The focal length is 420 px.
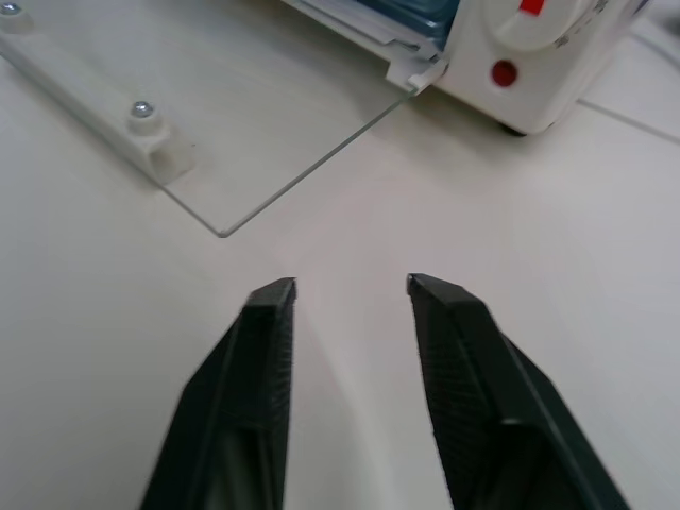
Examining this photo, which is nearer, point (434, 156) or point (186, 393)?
point (186, 393)

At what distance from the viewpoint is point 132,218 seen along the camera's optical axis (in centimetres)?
18.3

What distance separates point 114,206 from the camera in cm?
18.6

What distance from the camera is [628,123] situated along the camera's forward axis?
24.3cm

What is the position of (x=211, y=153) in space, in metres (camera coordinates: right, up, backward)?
(-0.060, 0.048, -0.207)

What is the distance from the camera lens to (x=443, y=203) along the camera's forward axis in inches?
7.80

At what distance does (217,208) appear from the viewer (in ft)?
0.617

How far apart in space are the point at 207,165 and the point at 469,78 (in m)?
0.133

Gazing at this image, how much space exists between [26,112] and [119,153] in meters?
0.061

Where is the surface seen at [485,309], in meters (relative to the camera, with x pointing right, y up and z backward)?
(0.027, -0.010, -0.074)

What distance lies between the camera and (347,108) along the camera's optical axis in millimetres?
233

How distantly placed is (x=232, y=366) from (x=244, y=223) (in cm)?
12.4

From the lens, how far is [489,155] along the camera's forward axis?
0.718ft

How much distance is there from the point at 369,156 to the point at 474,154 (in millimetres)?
56

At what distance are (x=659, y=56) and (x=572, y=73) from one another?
168 mm

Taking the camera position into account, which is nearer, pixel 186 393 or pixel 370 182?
pixel 186 393

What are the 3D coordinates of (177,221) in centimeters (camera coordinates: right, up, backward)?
(-6.8, 1.3, -18.3)

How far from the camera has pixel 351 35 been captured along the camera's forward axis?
21.6cm

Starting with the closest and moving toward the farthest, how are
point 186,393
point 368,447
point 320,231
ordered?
point 186,393, point 368,447, point 320,231

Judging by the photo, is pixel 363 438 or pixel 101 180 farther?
pixel 101 180

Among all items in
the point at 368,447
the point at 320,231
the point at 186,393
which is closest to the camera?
the point at 186,393

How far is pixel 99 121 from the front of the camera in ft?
0.623

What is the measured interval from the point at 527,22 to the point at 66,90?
0.676 feet
